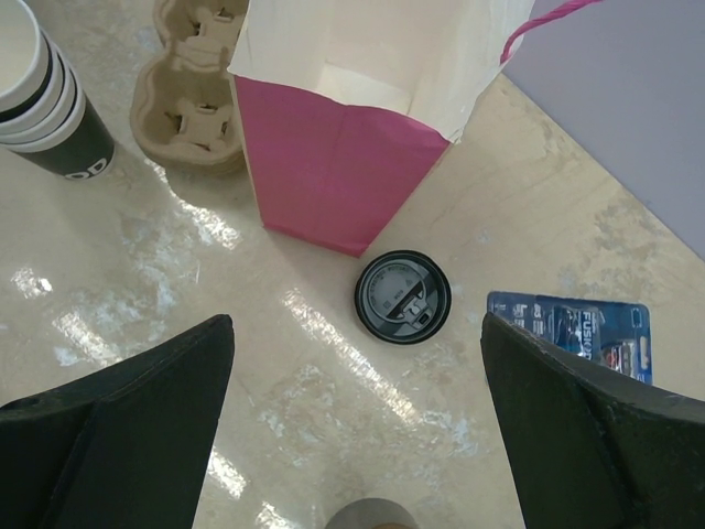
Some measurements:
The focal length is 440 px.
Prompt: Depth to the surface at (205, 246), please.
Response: 440mm

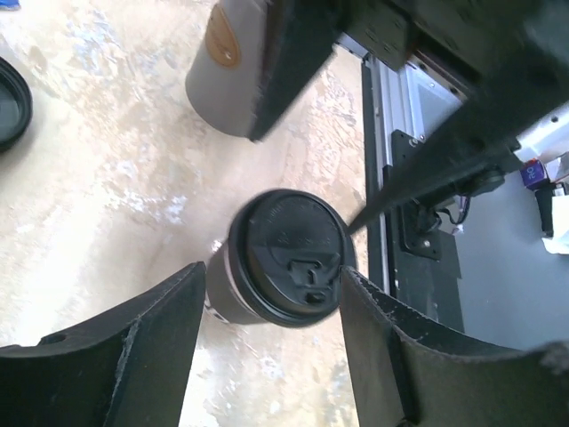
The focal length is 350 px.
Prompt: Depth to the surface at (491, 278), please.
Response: 517mm

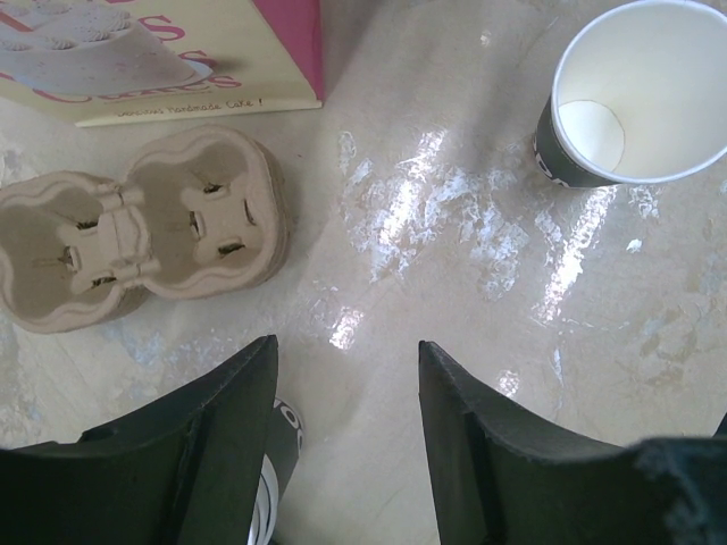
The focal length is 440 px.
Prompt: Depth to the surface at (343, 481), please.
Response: 352mm

